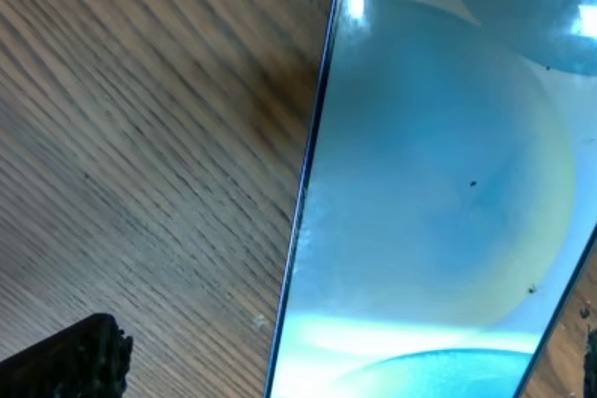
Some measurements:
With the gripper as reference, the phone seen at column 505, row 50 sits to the right.
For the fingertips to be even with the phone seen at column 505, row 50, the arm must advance 3 centimetres.
